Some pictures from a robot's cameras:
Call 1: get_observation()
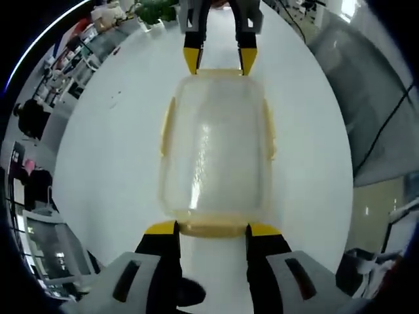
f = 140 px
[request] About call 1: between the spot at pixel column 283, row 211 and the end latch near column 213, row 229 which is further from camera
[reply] spot at pixel column 283, row 211
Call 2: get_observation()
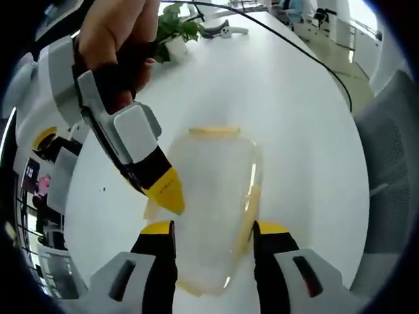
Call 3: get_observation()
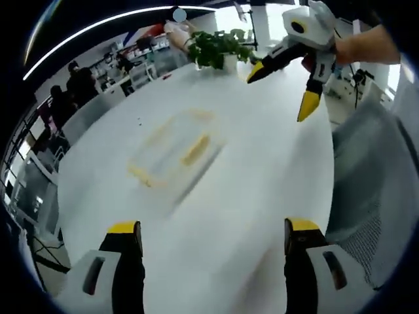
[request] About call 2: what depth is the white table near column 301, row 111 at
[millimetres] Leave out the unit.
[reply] 205
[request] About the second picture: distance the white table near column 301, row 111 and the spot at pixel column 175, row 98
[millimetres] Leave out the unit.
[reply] 307
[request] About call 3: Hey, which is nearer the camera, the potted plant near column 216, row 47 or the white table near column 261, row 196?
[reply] white table
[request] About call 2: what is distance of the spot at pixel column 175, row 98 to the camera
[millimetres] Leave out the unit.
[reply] 345
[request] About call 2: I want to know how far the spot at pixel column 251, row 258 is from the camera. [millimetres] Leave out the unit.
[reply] 144
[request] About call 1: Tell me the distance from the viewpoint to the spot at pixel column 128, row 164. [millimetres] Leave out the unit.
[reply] 244
